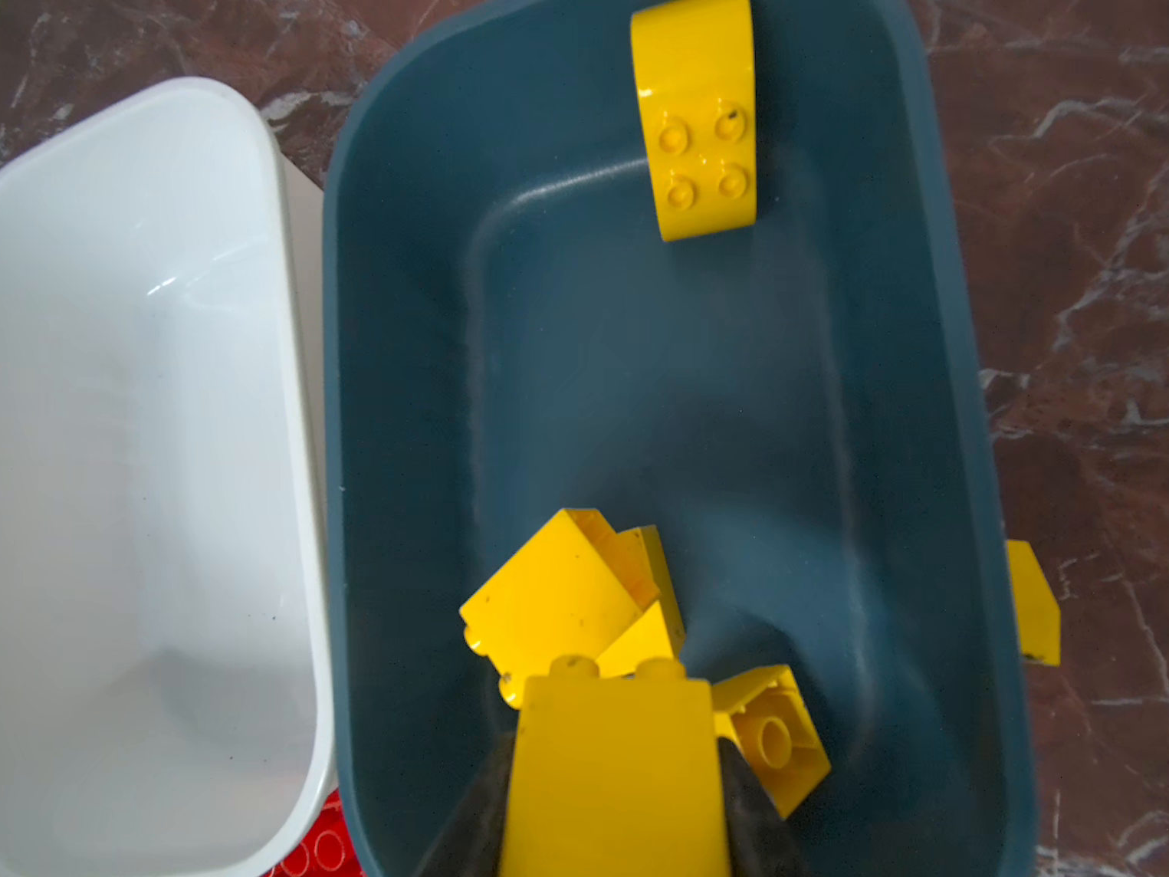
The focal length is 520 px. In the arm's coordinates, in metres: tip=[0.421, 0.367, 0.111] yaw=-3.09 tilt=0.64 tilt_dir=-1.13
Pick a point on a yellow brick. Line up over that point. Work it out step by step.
Yellow brick: pixel (612, 796)
Going straight down, the gripper lands at: (601, 759)
Gap right in the image ≈ 0.007 m
Gap up in the image ≈ 0.003 m
Image right, in the arm's axes = (cos(yaw), sin(yaw)) = (cos(-3.09), sin(-3.09)) = (-0.999, -0.052)
Image up, in the arm's axes = (-sin(yaw), cos(yaw)) = (0.052, -0.999)
Move = gap right × image right + gap up × image up = 0.007 × (-0.999, -0.052) + 0.003 × (0.052, -0.999) = (-0.007, -0.003) m
Goal = tip + move = (0.421, 0.367) + (-0.007, -0.003) = (0.414, 0.364) m
Length of the move = √((-0.007)² + (-0.003)²) = 0.008 m
Lined up already (within 0.02 m)? 0.008 < 0.02, so yes
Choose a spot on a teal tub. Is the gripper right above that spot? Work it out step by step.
Teal tub: pixel (687, 399)
Going straight down, the gripper lands at: (601, 759)
Gap right in the image ≈ 0.007 m
Gap up in the image ≈ 0.083 m
Image right, in the arm's axes = (cos(yaw), sin(yaw)) = (cos(-3.09), sin(-3.09)) = (-0.999, -0.052)
Image up, in the arm's axes = (-sin(yaw), cos(yaw)) = (0.052, -0.999)
Move = gap right × image right + gap up × image up = 0.007 × (-0.999, -0.052) + 0.083 × (0.052, -0.999) = (-0.003, -0.083) m
Goal = tip + move = (0.421, 0.367) + (-0.003, -0.083) = (0.418, 0.284) m
Length of the move = √((-0.003)² + (-0.083)²) = 0.083 m
Lined up (within 0.02 m)? 0.083 ≥ 0.02, so no
